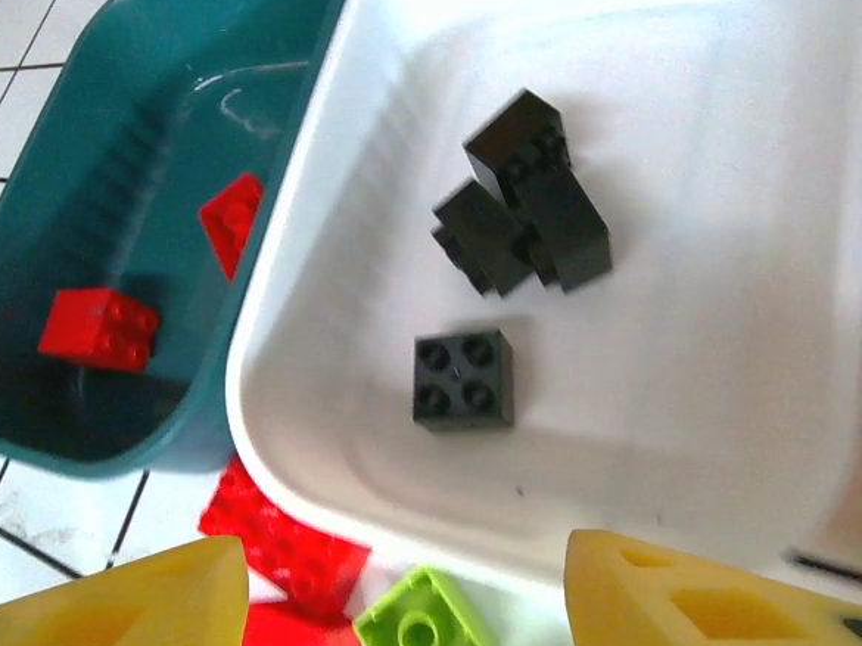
If a curtain were drawn across the photo starting from the left edge, would the white container near (685, 137) be hidden before the centre is?
Answer: no
If x were measured rightward from the left edge, which of the white container near (685, 137) and the image centre would have the higher x, the centre or the object?
Answer: the object
If this image were displayed mirrored, would the part of the teal container near (112, 154) show up on the right or left half?
Answer: right
Would tapping the teal container near (112, 154) from the left move it closer to the middle of the image?
Answer: yes
